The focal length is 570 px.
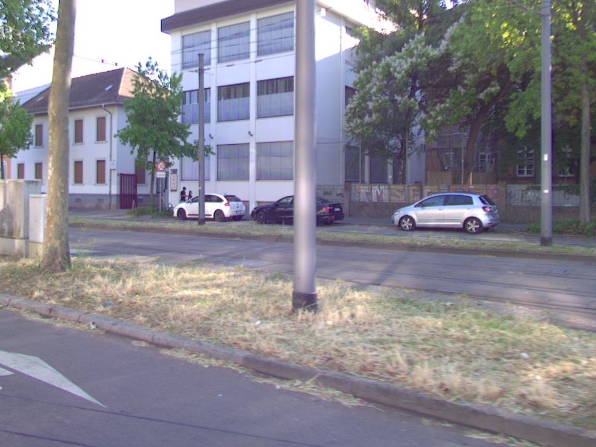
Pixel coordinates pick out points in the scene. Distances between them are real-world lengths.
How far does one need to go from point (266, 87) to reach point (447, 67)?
409 inches

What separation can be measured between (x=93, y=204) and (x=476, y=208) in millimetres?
30211

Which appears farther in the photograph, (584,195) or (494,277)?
(584,195)

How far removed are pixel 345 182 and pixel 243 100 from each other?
8.19m

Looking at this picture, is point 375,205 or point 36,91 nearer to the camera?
point 375,205

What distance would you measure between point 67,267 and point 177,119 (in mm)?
26345

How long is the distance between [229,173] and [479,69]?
1638 centimetres

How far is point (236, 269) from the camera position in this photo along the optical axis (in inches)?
459

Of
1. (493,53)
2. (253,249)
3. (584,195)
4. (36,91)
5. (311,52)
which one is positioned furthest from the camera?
(36,91)

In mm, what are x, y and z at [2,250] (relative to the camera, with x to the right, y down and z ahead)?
(-5745, 539, 10541)

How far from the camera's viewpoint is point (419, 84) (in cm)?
3009

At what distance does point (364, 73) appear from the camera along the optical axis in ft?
103

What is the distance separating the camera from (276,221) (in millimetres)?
27322

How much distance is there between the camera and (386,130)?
32.0 metres

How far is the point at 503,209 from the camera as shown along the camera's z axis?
89.7 ft

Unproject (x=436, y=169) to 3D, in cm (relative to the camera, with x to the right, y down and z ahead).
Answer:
(1124, -432, 4805)

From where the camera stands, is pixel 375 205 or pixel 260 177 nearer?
pixel 375 205

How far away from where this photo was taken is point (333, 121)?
3496 cm

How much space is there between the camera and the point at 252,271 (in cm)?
1095

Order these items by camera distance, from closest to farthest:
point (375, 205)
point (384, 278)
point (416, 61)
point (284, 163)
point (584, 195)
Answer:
point (384, 278) < point (584, 195) < point (416, 61) < point (375, 205) < point (284, 163)

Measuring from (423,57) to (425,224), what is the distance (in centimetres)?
796

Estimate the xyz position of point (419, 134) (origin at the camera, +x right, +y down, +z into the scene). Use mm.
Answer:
(6158, -4472, 29877)

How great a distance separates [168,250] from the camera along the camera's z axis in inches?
604
